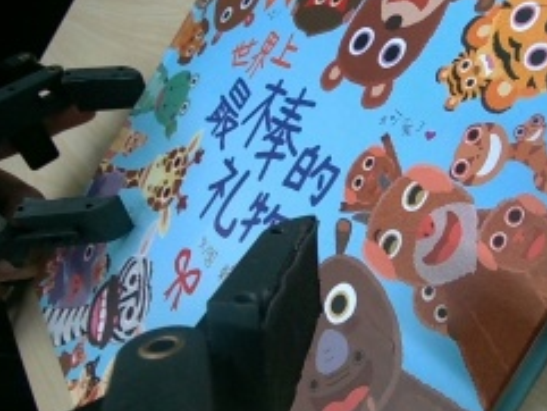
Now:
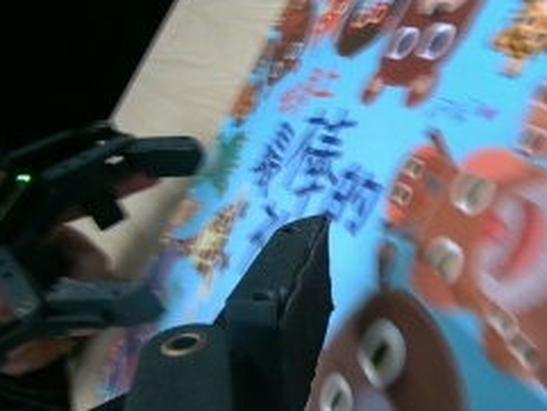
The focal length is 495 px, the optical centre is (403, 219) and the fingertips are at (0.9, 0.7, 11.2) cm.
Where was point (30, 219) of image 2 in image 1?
out of view
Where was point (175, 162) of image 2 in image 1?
[114, 94]
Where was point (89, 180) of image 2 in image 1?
[19, 113]
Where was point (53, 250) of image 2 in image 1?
out of view
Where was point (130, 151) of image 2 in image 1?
[62, 81]
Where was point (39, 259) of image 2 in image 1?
out of view
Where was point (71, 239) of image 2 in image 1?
out of view
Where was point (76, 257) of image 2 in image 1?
[9, 194]
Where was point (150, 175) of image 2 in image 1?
[85, 109]
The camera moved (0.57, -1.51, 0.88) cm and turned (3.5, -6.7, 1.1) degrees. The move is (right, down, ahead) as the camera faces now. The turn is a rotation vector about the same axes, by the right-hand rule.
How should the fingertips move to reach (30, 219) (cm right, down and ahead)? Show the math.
Same point in image 1: out of view, so can't triangulate
Depth by eye ≈ 24.5 cm
Right of the camera = (x - centre x) * depth / focal length = (30 - 403) * 24.5 / 495 = -18.5 cm
Down from the camera = (y - centre y) * depth / focal length = (219 - 219) * 24.5 / 495 = 0.0 cm
From the fingertips = (right, down, depth) - fingertips = (-18.5, 0.0, 24.5) - (0.9, 0.7, 11.2) = (-19.4, -0.7, 13.3) cm
Between the fingers? no
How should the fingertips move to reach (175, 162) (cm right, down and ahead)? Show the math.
Same point in image 1: (114, 94)
Lens distortion: small
With the camera's turn undone = (114, 94) rotated by (-3.5, 6.7, -1.1) degrees = (188, 137)
Parallax in y = 137 - 162 = -25 px
Pixels from centre = 137 - 219 = -82 px
Depth = (focal length * move down - pixels from centre * move ahead) / parallax = (495 * (-1.51) - (-82) * 0.88) / (-25) = (-747.45 - (-72.16)) / (-25) = -675.29 / (-25) = 27.0 cm
Right of the camera = (x - centre x) * depth / focal length = (175 - 403) * 27.0 / 495 = -12.4 cm
Down from the camera = (y - centre y) * depth / focal length = (162 - 219) * 27.0 / 495 = -3.1 cm
From the fingertips = (right, down, depth) - fingertips = (-12.4, -3.1, 27.0) - (0.9, 0.7, 11.2) = (-13.3, -3.8, 15.8) cm
Between the fingers? no
